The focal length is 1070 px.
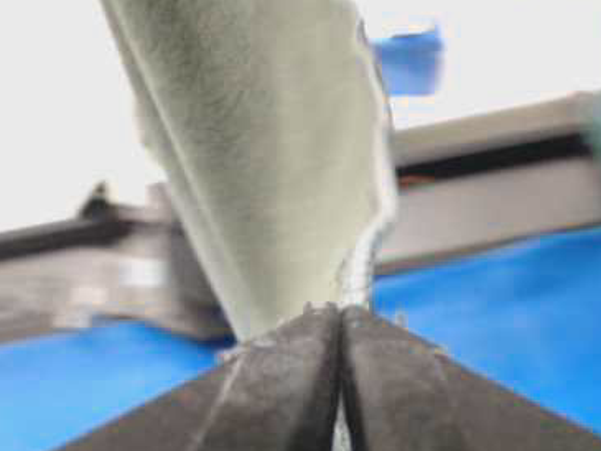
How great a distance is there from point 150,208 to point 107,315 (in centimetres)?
13.2

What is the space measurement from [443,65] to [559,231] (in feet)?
1.06

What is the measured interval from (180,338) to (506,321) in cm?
27.0

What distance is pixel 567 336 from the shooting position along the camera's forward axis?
84.0 cm

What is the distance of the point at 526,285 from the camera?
2.940ft

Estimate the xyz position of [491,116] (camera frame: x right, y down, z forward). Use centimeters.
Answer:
(19.5, -11.2, 109.1)

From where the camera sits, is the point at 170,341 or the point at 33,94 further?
the point at 33,94

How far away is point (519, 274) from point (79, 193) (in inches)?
17.77

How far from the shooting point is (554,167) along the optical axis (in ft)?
3.35

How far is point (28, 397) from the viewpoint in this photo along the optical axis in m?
0.85

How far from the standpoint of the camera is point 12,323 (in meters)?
0.93

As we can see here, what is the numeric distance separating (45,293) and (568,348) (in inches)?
18.03

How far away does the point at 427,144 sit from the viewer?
1048 mm

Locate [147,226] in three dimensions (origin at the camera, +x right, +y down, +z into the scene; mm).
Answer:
(-143, 1, 1011)

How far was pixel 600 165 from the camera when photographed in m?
1.01

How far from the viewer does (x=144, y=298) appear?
0.92 m

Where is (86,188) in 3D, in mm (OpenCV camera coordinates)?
(-214, -37, 1088)

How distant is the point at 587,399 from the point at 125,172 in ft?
1.76

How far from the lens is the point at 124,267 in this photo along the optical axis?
0.97 meters

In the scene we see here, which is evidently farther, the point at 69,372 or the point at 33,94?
the point at 33,94
